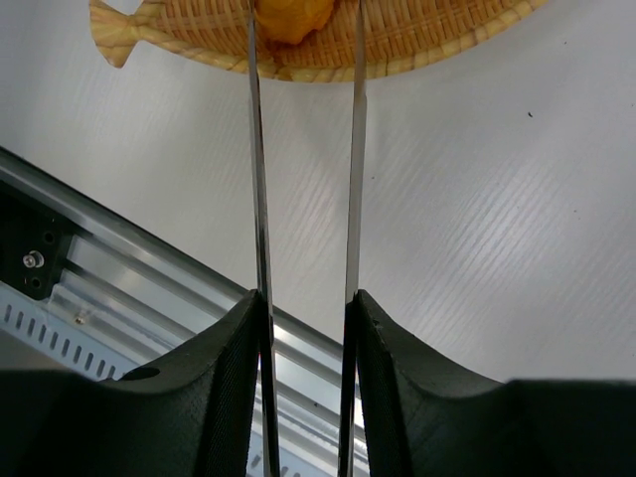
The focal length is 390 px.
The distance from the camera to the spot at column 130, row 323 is 28.6 centimetres.
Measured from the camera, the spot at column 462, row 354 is 24.6 centimetres away.
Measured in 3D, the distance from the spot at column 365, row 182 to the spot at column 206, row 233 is 11.0 centimetres.
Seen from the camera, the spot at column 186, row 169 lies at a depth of 25.1 centimetres.
